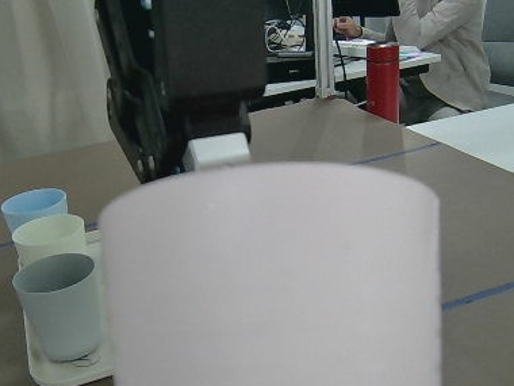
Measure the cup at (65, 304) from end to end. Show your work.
True size ≈ 10.0 cm
Edge pixels: (46, 257), (86, 354)
Apparent size = √((86 − 46)² + (354 − 257)²) = 105 px
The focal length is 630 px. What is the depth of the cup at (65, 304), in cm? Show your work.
Depth = focal length × true size ÷ apparent size = 630 × 10.0 ÷ 105 = 60.0 cm
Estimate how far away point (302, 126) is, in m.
1.21
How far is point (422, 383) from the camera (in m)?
0.13
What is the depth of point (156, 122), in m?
0.21
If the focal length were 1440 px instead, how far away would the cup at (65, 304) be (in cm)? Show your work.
Depth = focal length × true size ÷ apparent size = 1440 × 10.0 ÷ 105 = 137.1 cm
